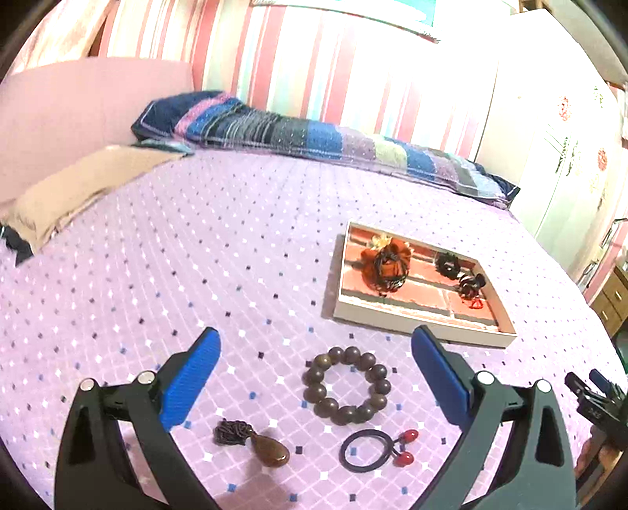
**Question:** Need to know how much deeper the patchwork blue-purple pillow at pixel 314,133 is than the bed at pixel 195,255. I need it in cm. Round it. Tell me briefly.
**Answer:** About 65 cm further away.

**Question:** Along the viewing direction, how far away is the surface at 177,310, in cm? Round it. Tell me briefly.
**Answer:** Roughly 27 cm from the viewpoint.

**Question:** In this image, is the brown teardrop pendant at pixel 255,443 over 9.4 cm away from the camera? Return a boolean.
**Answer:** True

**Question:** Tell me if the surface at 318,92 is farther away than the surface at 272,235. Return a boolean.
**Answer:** True

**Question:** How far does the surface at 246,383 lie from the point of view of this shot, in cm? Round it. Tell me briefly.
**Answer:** 22 cm from the camera.

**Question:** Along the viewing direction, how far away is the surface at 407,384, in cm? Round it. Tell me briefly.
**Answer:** Maybe 24 cm.

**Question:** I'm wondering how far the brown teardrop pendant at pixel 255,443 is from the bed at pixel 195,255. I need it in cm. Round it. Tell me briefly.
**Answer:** Straight line: 30 cm.

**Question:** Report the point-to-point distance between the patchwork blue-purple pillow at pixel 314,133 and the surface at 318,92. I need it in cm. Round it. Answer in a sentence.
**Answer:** It comes to 66 cm.

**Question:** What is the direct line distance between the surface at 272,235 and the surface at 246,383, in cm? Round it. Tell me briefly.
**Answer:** Roughly 31 cm.

